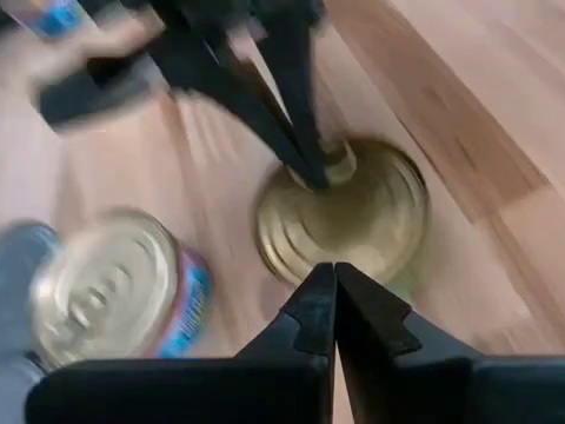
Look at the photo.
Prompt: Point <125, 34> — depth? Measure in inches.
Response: 14.8 in.

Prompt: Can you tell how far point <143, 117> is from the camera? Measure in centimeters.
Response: 31.2 cm.

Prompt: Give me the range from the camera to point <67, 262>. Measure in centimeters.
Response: 21.1 cm.

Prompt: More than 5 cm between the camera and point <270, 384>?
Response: No.

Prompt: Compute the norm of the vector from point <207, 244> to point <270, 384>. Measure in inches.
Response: 8.2 in.

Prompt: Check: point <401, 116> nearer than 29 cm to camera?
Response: Yes.

